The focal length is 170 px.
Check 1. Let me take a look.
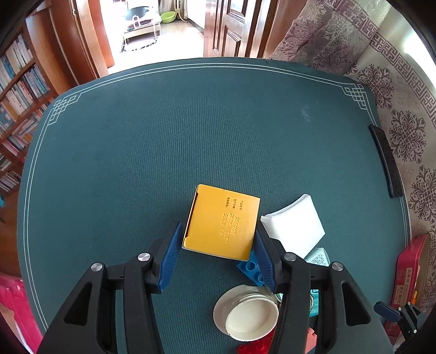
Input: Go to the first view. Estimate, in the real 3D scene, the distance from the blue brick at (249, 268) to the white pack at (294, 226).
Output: around 5.2 cm
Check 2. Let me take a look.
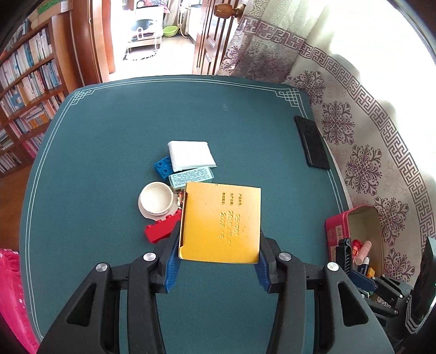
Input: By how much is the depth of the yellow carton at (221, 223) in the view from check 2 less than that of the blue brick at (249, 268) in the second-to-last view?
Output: 3.1 cm
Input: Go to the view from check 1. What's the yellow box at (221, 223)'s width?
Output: around 4.4 cm
